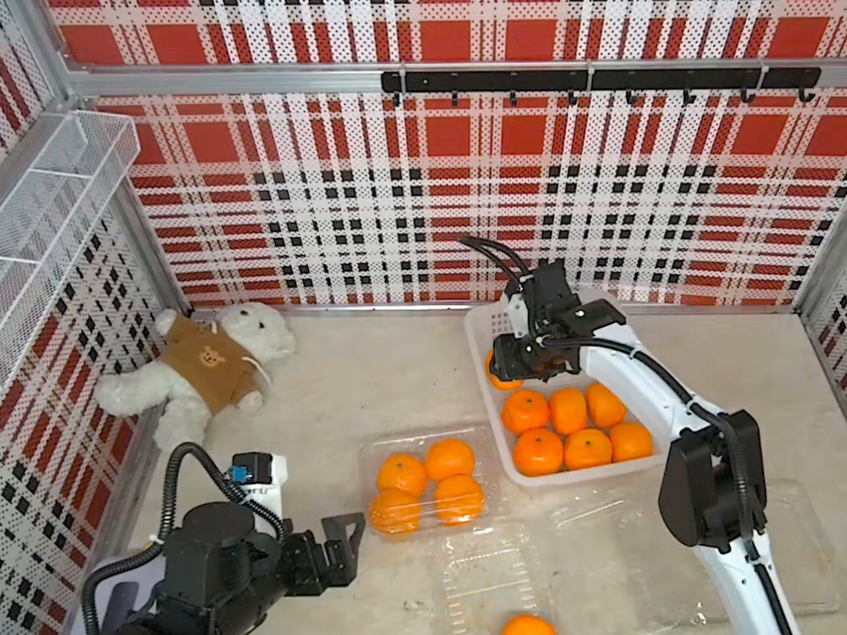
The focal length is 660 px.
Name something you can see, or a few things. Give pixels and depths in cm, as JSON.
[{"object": "orange two right container", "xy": [538, 452], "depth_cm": 97.5}, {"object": "white teddy bear", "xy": [203, 366], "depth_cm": 105.2}]
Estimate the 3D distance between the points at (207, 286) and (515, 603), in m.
0.800
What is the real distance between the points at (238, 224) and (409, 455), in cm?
50.4
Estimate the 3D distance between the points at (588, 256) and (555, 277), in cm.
39.8
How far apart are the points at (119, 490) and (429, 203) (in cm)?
68.4
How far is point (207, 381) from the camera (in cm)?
103.9
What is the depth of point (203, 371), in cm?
105.0
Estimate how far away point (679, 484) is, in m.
0.650
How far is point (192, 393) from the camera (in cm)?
103.9
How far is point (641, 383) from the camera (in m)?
0.705
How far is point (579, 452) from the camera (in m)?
0.979
